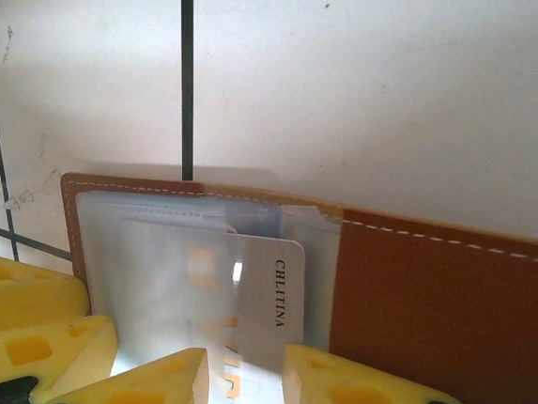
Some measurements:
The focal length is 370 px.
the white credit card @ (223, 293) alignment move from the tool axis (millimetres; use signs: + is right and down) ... -6, -15
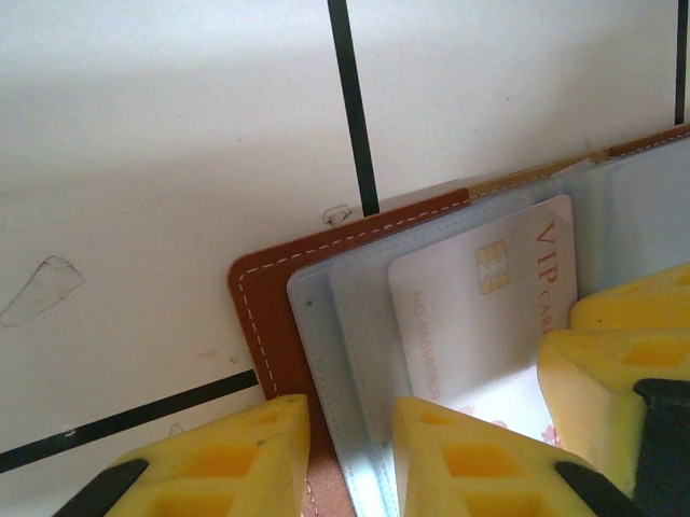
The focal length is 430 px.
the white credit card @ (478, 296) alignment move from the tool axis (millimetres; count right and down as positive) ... 29, -22
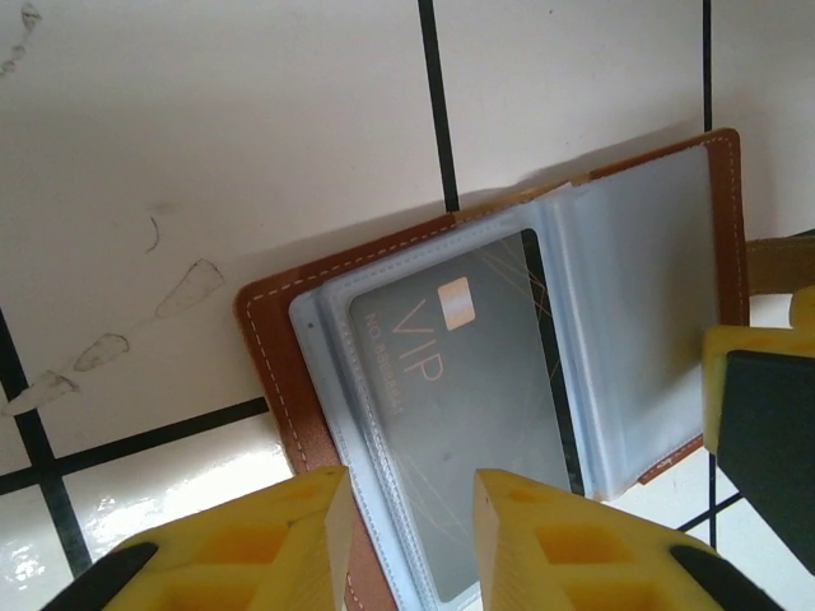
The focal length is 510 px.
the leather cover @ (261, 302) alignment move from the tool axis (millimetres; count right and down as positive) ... -31, -27
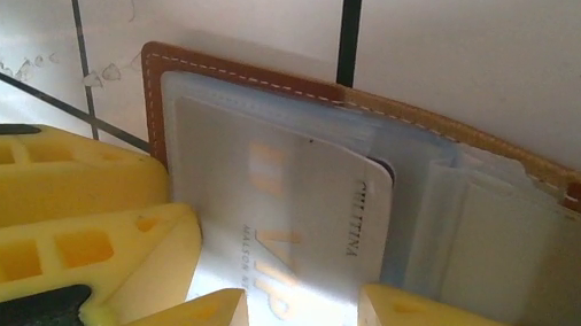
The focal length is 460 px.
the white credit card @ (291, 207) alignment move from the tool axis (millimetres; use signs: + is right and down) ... -2, -18
